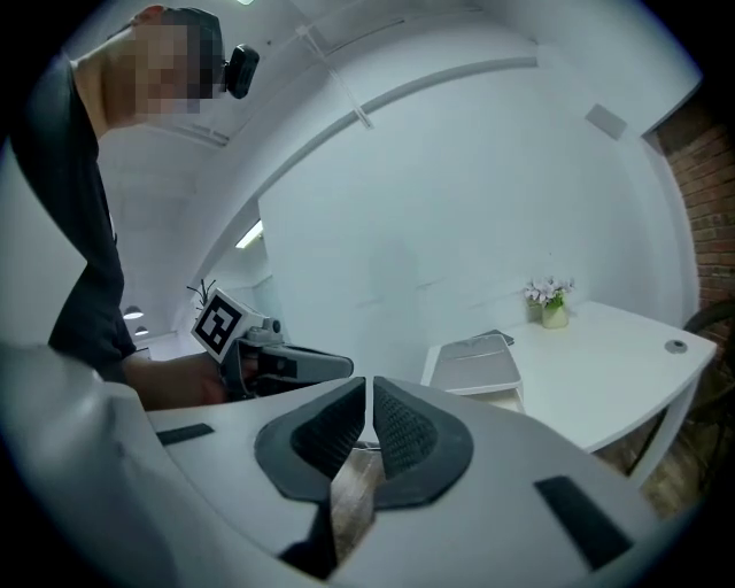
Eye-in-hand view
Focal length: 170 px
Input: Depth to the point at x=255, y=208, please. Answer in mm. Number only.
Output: 1299
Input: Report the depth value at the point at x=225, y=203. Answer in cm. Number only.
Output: 138.0
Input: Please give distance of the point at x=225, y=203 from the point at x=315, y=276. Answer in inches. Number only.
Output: 58.0
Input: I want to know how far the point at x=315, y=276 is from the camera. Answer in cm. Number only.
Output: 101.5
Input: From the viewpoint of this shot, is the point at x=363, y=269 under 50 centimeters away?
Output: Nope
